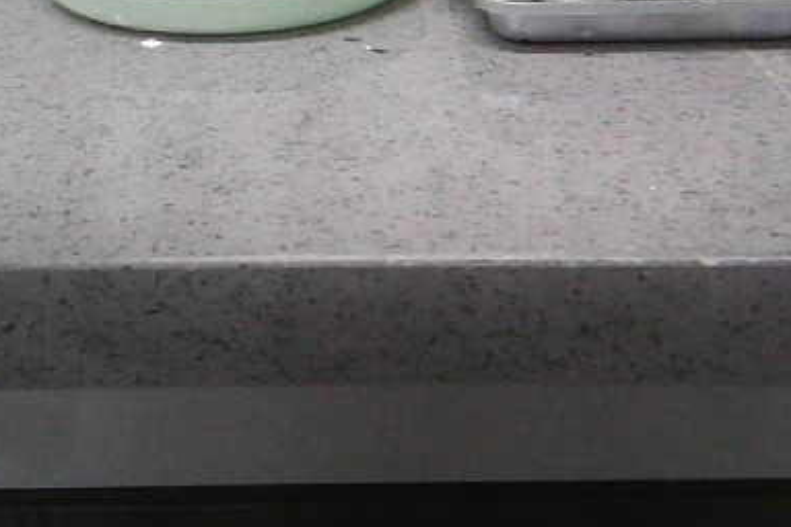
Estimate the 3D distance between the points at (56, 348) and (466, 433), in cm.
12.1
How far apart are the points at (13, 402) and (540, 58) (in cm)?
22.2
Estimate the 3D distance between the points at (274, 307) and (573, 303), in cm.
7.8
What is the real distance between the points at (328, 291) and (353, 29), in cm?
18.4
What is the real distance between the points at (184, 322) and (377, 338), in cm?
5.1
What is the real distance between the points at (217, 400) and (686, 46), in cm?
22.3
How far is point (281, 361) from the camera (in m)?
0.27
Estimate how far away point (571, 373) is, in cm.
27.3
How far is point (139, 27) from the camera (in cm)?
40.2
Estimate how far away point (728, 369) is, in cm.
27.2
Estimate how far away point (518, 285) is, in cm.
26.1
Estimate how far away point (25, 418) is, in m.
0.30
